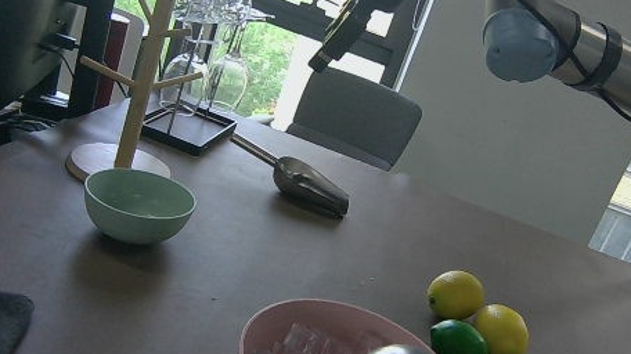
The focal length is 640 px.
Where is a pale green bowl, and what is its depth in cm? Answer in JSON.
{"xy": [154, 199], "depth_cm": 85.1}
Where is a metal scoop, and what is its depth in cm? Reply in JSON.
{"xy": [302, 184], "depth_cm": 107.6}
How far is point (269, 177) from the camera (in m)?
1.15
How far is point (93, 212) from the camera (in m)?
0.75
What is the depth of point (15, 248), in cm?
70.1
